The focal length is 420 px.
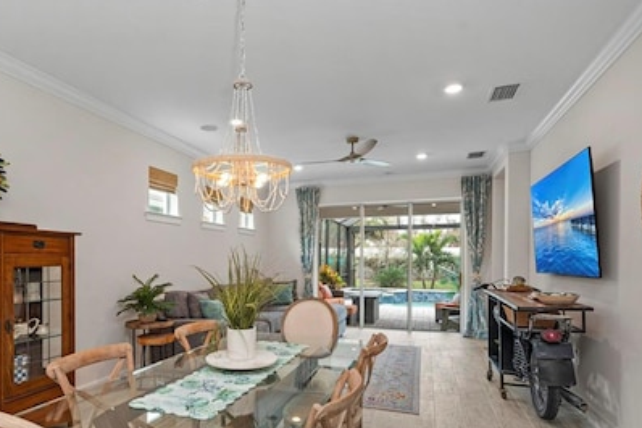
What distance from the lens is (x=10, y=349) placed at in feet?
7.75

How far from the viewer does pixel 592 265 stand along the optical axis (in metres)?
3.35

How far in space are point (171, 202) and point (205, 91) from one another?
189cm

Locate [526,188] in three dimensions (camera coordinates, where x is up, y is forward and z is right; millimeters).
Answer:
(276, 5754, 2484)

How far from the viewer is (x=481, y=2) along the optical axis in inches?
107

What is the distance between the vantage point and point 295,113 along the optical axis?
171 inches

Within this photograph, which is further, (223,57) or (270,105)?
(270,105)

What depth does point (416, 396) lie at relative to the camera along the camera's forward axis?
388 centimetres

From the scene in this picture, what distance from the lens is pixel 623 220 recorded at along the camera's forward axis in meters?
3.08

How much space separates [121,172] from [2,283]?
6.48 feet

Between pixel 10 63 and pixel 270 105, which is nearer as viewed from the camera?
pixel 10 63

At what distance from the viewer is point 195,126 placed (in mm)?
4601

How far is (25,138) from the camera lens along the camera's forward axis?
307 cm

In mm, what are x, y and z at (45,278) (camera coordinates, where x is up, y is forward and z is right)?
(-460, 2758, -1987)

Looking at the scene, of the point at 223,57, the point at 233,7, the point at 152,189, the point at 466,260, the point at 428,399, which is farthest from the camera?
the point at 466,260

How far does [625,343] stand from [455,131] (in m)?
2.87

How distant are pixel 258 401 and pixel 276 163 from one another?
4.71 feet

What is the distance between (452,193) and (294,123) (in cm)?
378

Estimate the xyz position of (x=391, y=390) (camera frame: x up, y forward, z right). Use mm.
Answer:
(-1705, 4050, 652)

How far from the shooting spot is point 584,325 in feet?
11.5

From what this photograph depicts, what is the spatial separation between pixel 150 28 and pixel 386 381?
3746mm

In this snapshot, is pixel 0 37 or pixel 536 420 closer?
pixel 0 37

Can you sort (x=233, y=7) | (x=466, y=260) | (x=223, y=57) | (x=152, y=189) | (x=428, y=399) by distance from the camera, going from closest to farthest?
(x=233, y=7) → (x=223, y=57) → (x=428, y=399) → (x=152, y=189) → (x=466, y=260)
